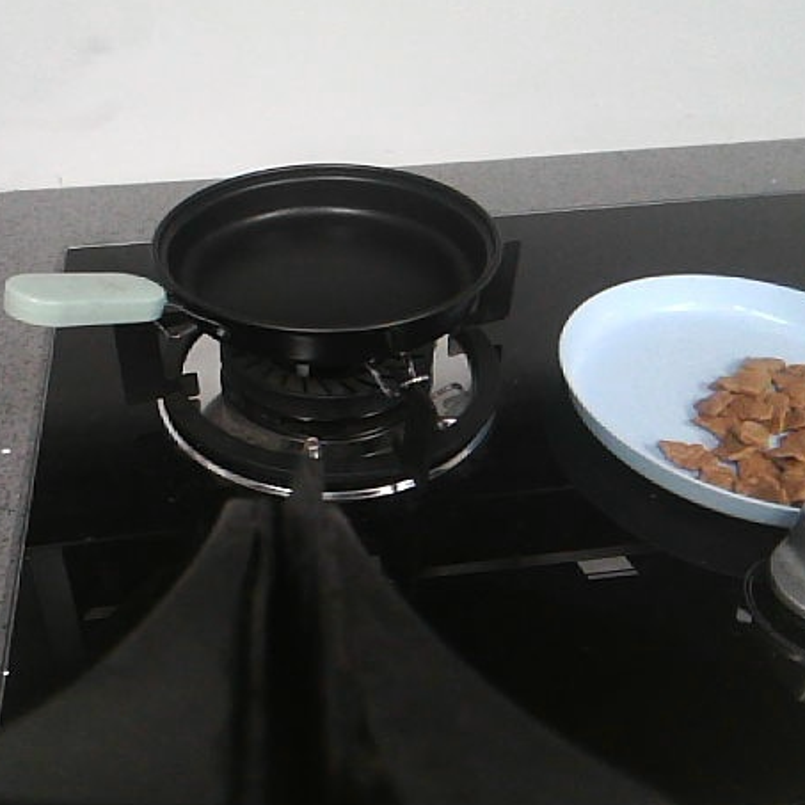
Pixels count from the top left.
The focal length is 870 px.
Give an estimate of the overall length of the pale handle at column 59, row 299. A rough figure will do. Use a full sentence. The estimated length of the pale handle at column 59, row 299 is 6 cm.
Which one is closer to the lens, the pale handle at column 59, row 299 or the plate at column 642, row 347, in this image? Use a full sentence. Between the pale handle at column 59, row 299 and the plate at column 642, row 347, the one that comes first in depth is the pale handle.
